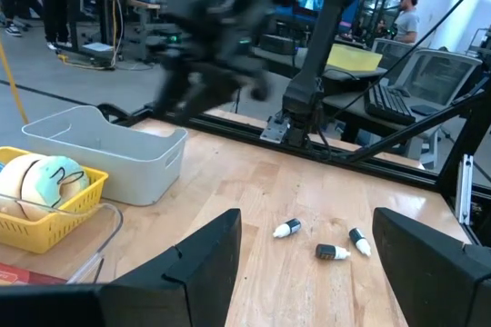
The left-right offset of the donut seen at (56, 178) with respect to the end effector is 26 centimetres left.
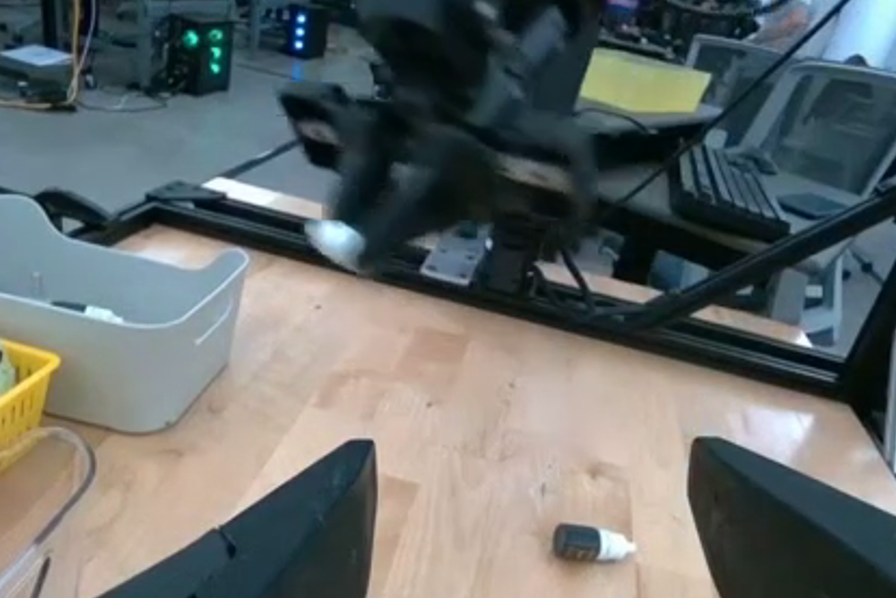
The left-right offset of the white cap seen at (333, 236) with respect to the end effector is 7 centimetres left.
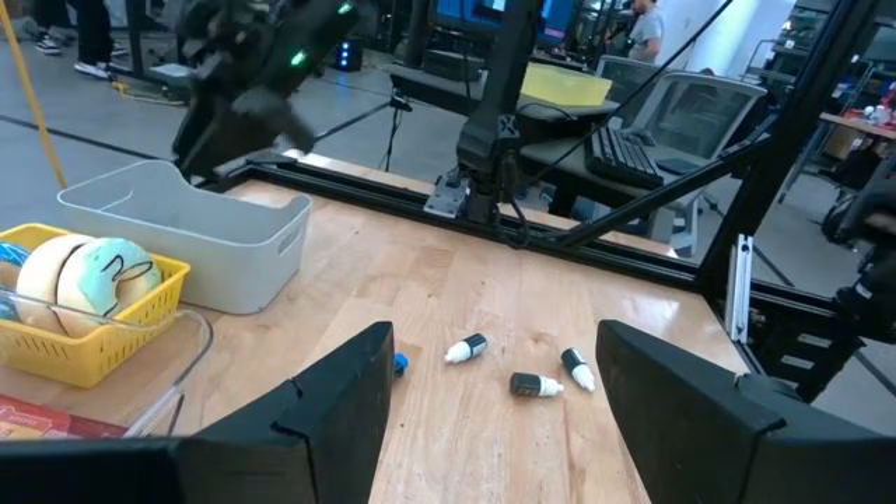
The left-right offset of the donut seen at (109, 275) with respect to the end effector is 26 centimetres left.
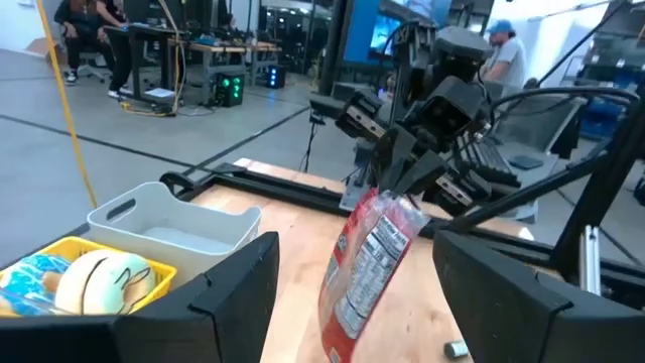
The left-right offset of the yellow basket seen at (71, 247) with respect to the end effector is 32 centimetres left.
